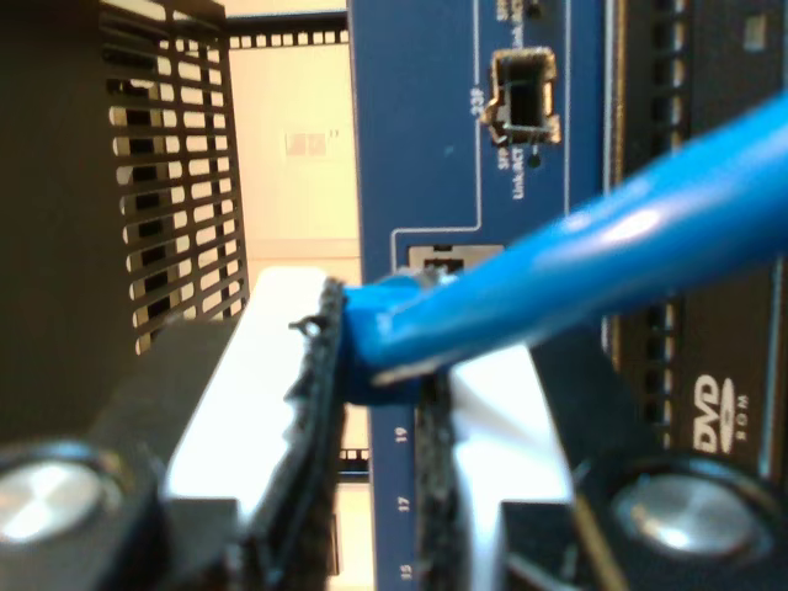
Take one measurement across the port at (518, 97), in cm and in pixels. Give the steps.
Physical size ≈ 1.6 cm
Edge pixels: (515, 49), (522, 143)
Size in pixels = √((522 - 515)² + (143 - 49)²) = 94 px
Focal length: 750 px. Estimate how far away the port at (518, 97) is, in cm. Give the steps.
Depth = focal length × physical size / size in pixels = 750 × 1.6 / 94 = 12.8 cm
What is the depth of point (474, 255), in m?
0.136
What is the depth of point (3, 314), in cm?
27.7
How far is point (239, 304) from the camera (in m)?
0.539
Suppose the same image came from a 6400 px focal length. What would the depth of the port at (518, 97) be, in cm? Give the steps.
Depth = focal length × physical size / size in pixels = 6400 × 1.6 / 94 = 108.9 cm
